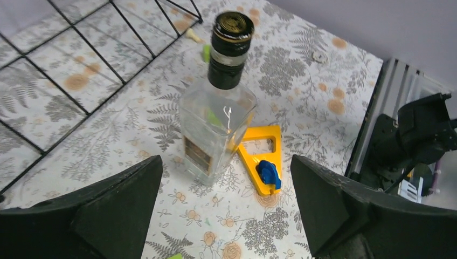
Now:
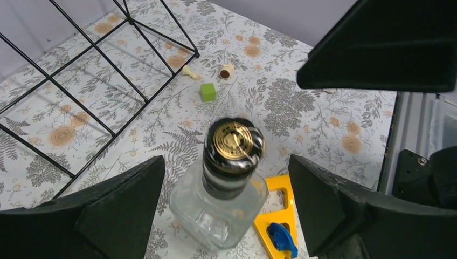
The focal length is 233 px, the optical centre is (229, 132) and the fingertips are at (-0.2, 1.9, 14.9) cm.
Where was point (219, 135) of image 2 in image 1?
[223, 19]
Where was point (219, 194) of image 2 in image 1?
[221, 81]
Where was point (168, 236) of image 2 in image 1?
[170, 168]
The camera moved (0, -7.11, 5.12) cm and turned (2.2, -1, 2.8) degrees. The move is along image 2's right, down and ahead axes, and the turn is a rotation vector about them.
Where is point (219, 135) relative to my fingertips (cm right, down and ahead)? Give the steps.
Match in image 1: (223, 19)
Lens distortion: small
Without the rotation = (223, 19) rotated by (-2.2, 1, -2.8) degrees = (222, 30)
Disparity in y = 30 - 135 = -105 px
Pixels from centre = 30 - 132 = -102 px
Depth = (focal length × move down - pixels from centre × move ahead) / disparity = (233 × (-7.11) - (-102) × 5.12) / (-105) = (-1656.63 - (-522.24)) / (-105) = -1134.39 / (-105) = 10.8 cm
Right of the camera = (x - centre x) × depth / focal length = (219 - 229) × 10.8 / 233 = -0.5 cm
Down from the camera = (y - centre y) × depth / focal length = (135 - 132) × 10.8 / 233 = 0.1 cm
From the fingertips = (right, down, depth) - fingertips = (-0.5, 0.1, 10.8) - (-0.2, 1.9, 14.9) = (-0.3, -1.8, -4.1) cm
Is that point where the fingertips would close? no
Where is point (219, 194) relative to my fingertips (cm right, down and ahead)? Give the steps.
Match in image 1: (221, 81)
Lens distortion: small
Without the rotation = (221, 81) rotated by (-2.2, 1, -2.8) degrees = (223, 91)
Disparity in y = 91 - 194 = -103 px
Pixels from centre = 91 - 132 = -41 px
Depth = (focal length × move down - pixels from centre × move ahead) / disparity = (233 × (-7.11) - (-41) × 5.12) / (-103) = (-1656.63 - (-209.92)) / (-103) = -1446.71 / (-103) = 14.0 cm
Right of the camera = (x - centre x) × depth / focal length = (219 - 229) × 14.0 / 233 = -0.6 cm
Down from the camera = (y - centre y) × depth / focal length = (194 - 132) × 14.0 / 233 = 3.7 cm
From the fingertips = (right, down, depth) - fingertips = (-0.6, 3.7, 14.0) - (-0.2, 1.9, 14.9) = (-0.4, 1.8, -0.9) cm
Is that point where the fingertips would close? yes
